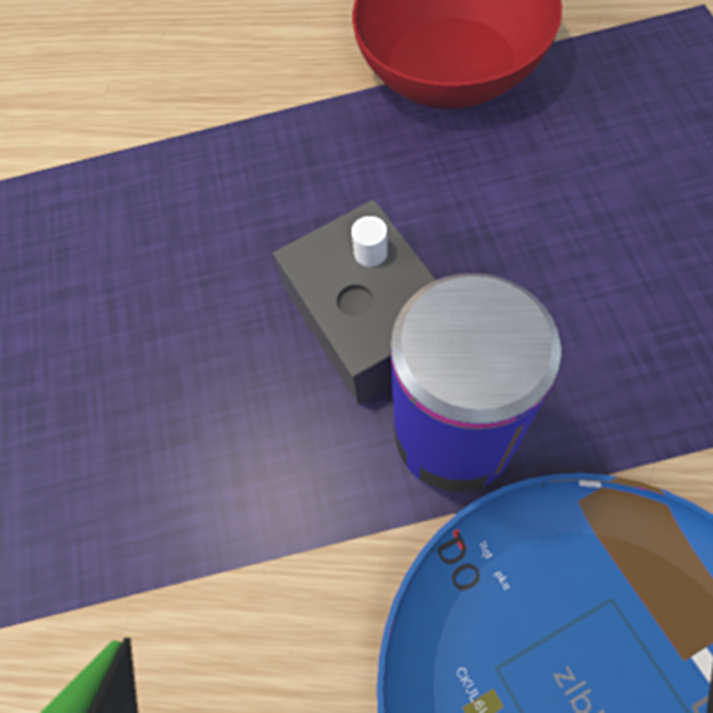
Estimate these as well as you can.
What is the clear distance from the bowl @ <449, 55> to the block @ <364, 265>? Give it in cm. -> around 9.1 centimeters
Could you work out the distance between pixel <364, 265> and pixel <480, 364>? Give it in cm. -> around 13.6 centimeters
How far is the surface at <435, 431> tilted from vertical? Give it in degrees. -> around 0°
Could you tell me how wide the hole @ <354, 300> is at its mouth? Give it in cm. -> around 2.0 centimeters
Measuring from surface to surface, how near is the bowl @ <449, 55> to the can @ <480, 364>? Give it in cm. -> around 18.2 centimeters
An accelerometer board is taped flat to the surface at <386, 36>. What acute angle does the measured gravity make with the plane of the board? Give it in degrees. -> around 40°
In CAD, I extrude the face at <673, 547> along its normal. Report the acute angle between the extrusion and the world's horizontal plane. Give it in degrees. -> around 65°
